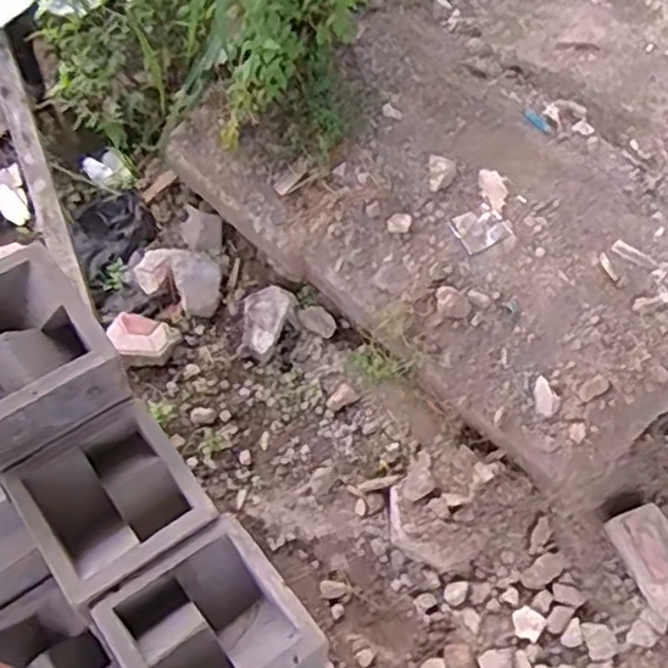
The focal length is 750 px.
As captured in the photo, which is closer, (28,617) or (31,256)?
(31,256)

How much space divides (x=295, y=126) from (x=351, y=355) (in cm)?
51.2

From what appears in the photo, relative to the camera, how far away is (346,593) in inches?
60.04

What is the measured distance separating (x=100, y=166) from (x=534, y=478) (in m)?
1.231

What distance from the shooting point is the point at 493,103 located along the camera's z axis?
170.4 centimetres

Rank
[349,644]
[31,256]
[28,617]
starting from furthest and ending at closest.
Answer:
[349,644] > [28,617] > [31,256]

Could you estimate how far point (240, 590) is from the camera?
2.924ft

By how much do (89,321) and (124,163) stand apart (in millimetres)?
1006

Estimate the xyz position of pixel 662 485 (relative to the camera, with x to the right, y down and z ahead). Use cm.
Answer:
(70.1, 32.5, 160.8)

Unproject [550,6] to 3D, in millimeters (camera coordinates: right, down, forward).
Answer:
(559, -845, 2003)

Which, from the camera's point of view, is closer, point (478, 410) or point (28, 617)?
point (28, 617)

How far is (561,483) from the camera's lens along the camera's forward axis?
150.5 cm

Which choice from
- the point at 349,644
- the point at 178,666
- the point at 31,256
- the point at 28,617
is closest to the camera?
the point at 178,666

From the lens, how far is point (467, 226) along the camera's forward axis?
1.569 m

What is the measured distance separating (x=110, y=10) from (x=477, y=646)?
1524 mm

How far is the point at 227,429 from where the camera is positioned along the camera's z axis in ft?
5.416

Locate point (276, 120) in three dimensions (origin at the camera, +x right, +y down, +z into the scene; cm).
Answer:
(-12.2, -44.9, 160.2)

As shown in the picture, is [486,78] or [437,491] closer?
[437,491]

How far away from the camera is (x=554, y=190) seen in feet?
5.298

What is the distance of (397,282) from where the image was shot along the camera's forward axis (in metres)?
1.556

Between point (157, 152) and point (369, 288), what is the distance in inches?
24.60

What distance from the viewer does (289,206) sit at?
160.5 cm

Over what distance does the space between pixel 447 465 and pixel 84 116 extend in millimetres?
1103
